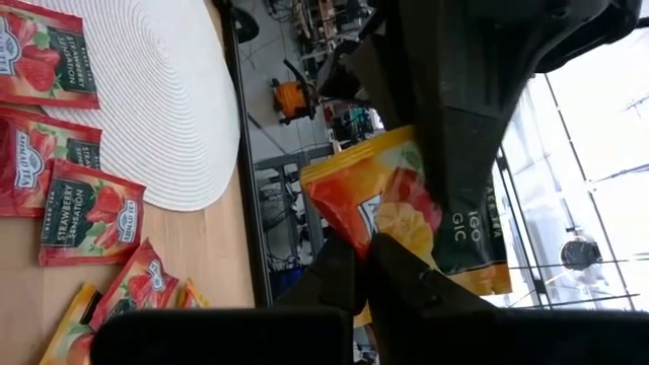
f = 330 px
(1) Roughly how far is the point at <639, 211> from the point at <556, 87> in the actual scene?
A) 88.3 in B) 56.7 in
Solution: B
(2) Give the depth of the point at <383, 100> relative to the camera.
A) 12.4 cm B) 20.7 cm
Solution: A
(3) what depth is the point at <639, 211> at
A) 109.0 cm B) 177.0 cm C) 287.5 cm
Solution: C
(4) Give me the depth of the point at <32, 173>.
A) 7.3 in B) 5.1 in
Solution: A
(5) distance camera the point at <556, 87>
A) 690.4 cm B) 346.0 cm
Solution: B
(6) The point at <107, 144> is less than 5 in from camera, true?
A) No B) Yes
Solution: A
